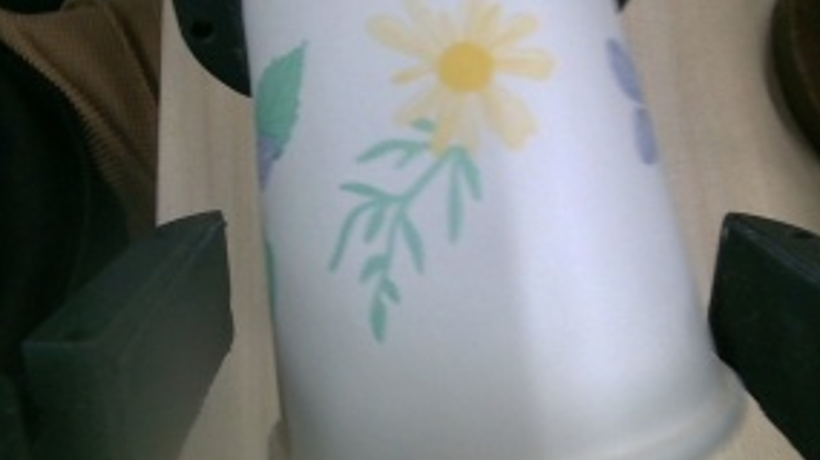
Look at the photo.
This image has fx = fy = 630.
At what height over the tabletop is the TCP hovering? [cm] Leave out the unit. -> 5.7
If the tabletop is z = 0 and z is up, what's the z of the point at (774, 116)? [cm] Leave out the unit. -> 0.0
